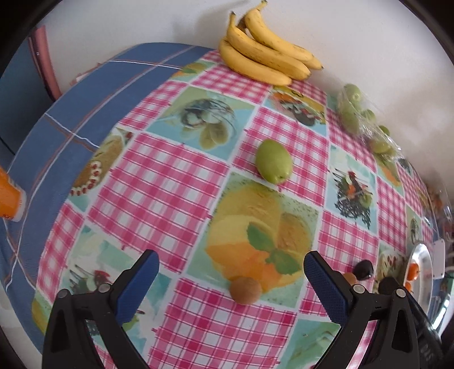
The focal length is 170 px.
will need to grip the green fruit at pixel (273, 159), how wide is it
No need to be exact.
0.04 m.
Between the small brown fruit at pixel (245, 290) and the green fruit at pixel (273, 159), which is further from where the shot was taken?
The green fruit.
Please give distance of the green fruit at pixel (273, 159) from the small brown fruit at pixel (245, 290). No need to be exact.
0.12 m.
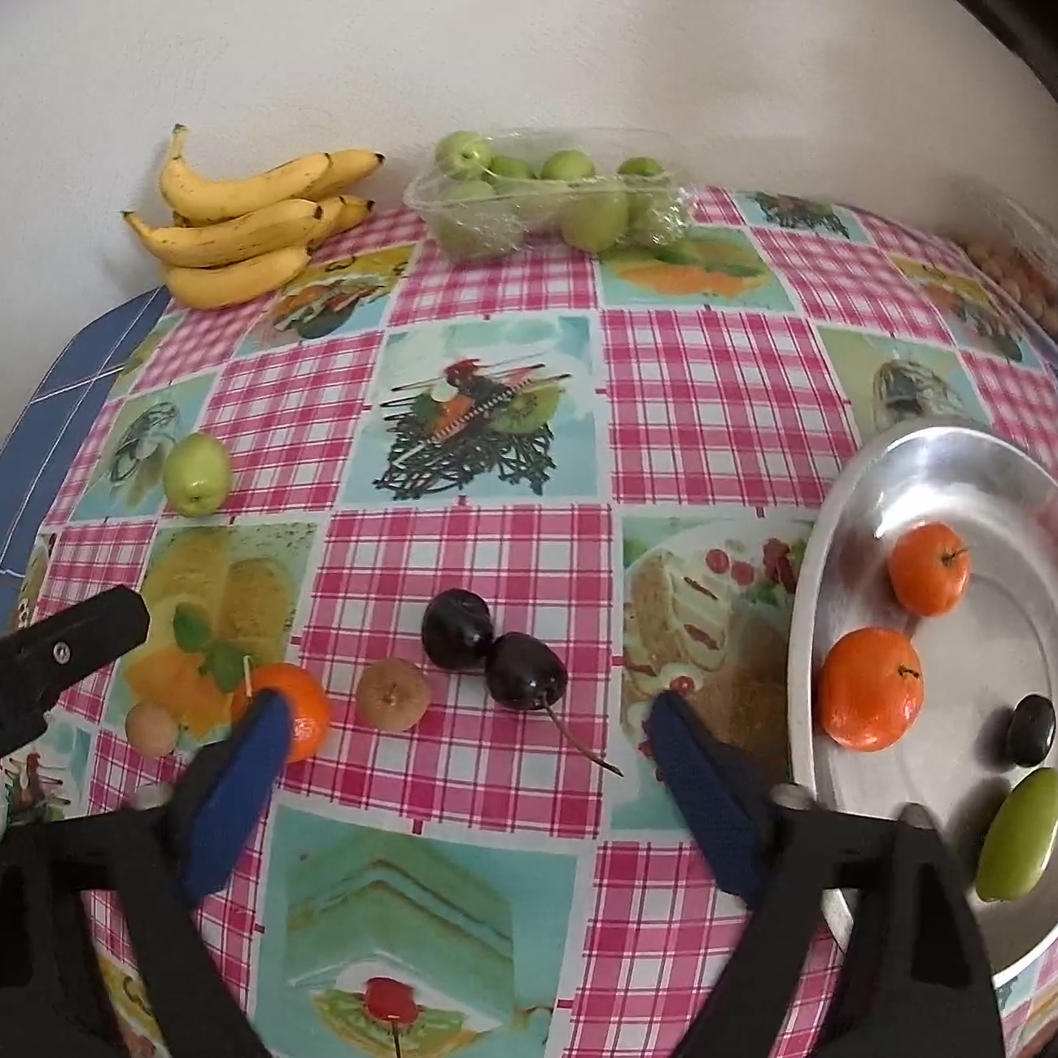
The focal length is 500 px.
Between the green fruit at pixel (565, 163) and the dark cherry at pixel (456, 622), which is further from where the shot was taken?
The green fruit.
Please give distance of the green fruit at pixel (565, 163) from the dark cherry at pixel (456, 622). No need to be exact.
0.34 m.
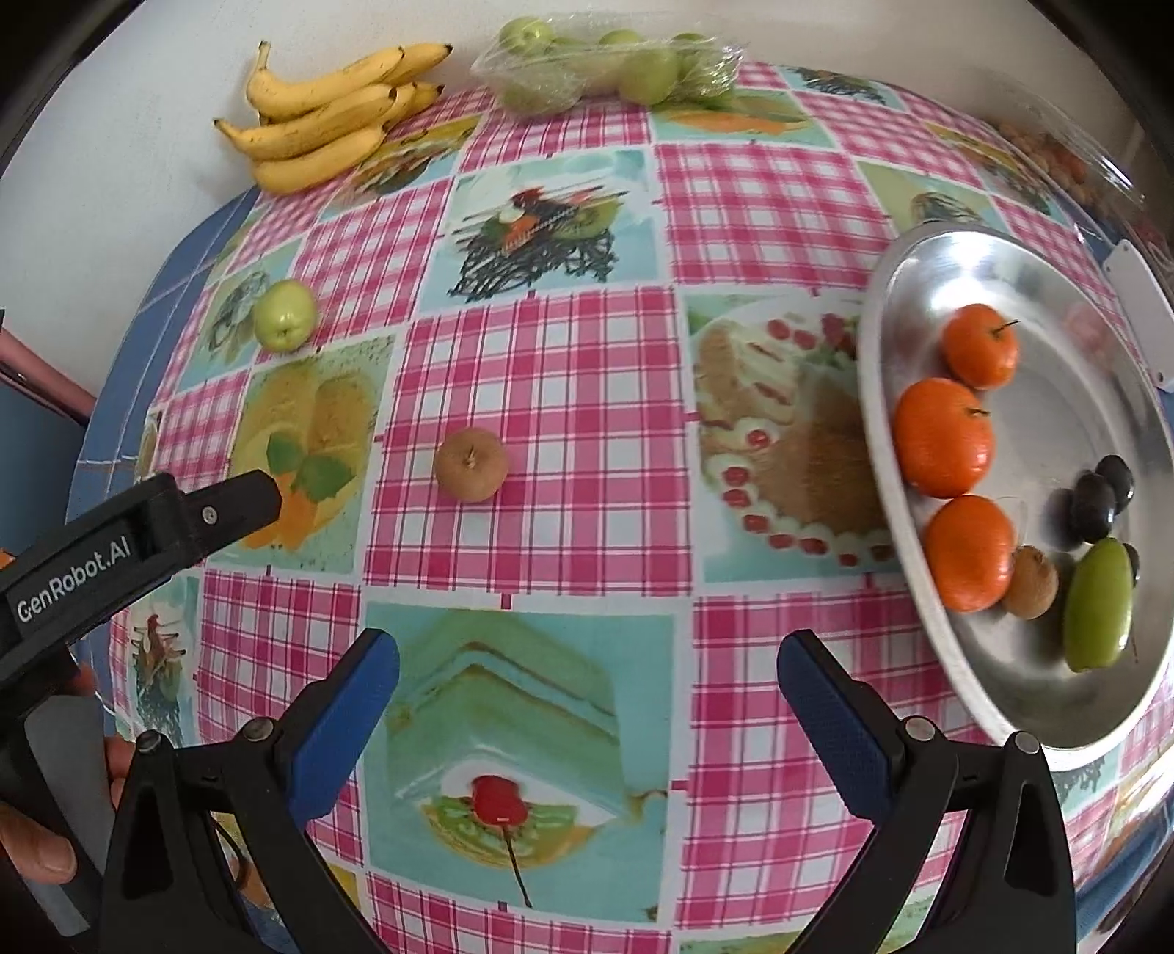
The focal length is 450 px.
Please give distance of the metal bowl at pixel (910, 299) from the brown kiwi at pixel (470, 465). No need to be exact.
0.18 m.
